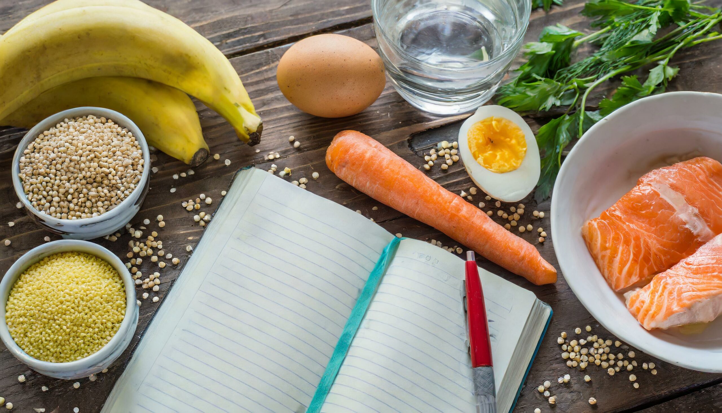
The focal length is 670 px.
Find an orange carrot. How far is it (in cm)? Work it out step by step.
Position in the image: (432, 204)
Endpoints: (332, 143), (555, 280)
Apparent span = √((555 - 332)² + (280 - 143)²) = 262 px
Actual span ≈ 14.5 cm
Depth = focal length × actual span / apparent span = 670 × 14.5 / 262 = 37.1 cm
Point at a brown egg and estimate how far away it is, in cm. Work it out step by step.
Position in the image: (330, 76)
Endpoints: (277, 73), (385, 77)
Apparent span = √((385 - 277)² + (77 - 73)²) = 108 px
Actual span ≈ 5.9 cm
Depth = focal length × actual span / apparent span = 670 × 5.9 / 108 = 36.6 cm
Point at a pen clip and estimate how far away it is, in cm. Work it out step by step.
Position in the image: (465, 313)
Endpoints: (462, 280), (469, 351)
Apparent span = √((469 - 462)² + (351 - 280)²) = 71 px
Actual span ≈ 3.7 cm
Depth = focal length × actual span / apparent span = 670 × 3.7 / 71 = 34.9 cm
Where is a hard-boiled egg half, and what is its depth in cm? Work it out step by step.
Position in the image: (499, 152)
Endpoints: (479, 108), (521, 199)
Apparent span = √((521 - 479)² + (199 - 108)²) = 100 px
Actual span ≈ 5.6 cm
Depth = focal length × actual span / apparent span = 670 × 5.6 / 100 = 37.5 cm
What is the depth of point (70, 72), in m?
0.35
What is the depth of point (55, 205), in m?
0.34
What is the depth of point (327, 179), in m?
0.39
